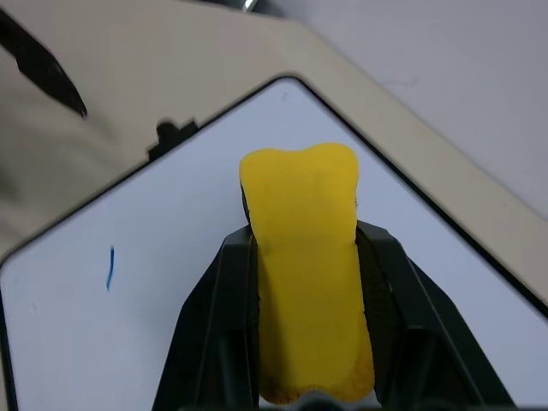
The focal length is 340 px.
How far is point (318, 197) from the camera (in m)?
0.09
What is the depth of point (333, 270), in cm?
8.6
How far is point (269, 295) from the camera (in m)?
0.09
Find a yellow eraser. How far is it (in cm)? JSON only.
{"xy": [314, 346], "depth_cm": 8.1}
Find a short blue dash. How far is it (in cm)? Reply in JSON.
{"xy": [111, 270], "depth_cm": 15.9}
